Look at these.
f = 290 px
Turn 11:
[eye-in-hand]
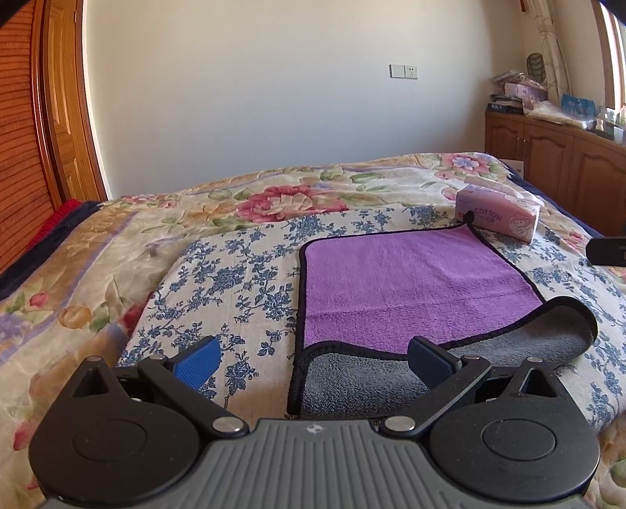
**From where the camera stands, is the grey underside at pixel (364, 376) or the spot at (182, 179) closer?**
grey underside at pixel (364, 376)

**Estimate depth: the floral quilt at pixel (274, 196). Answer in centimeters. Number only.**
75.3

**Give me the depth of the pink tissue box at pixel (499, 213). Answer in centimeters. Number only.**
41.8

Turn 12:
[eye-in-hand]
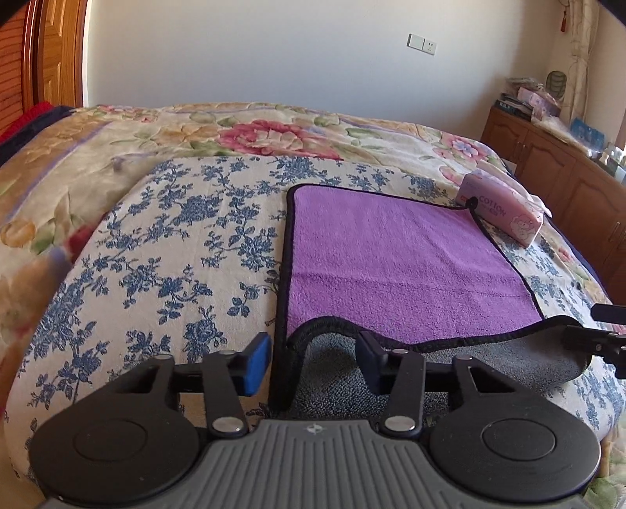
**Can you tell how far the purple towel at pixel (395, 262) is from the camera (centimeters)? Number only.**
27.8

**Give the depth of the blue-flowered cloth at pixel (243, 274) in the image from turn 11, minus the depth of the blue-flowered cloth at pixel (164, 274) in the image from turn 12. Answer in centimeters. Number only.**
17.4

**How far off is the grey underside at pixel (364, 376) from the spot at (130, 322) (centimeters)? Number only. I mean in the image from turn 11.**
33.2

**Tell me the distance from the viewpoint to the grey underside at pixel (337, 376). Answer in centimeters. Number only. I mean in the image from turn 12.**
14.3

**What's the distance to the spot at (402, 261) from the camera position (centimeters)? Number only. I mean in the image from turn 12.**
28.4

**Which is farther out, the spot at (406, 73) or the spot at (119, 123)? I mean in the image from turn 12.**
spot at (406, 73)

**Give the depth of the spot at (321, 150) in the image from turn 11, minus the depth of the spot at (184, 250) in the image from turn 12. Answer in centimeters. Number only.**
134.8

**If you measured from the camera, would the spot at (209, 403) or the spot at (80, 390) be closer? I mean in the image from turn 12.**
spot at (209, 403)

